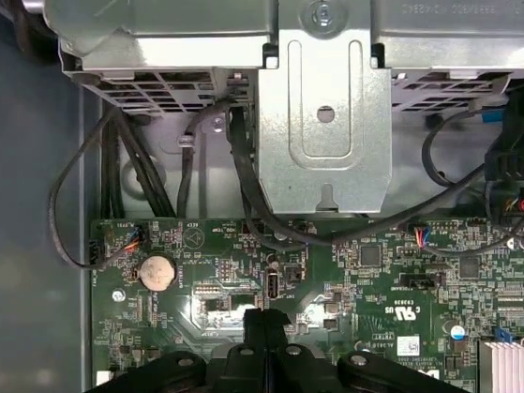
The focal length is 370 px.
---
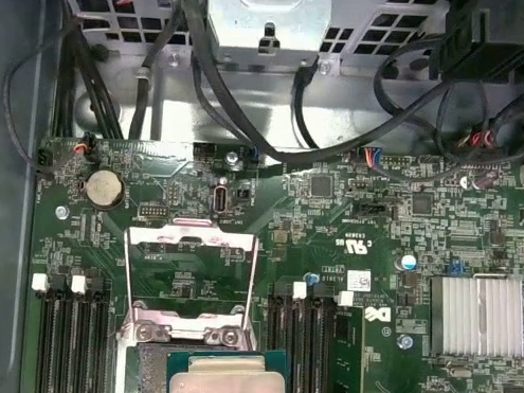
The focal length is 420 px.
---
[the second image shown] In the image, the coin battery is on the left.
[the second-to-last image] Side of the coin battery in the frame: left.
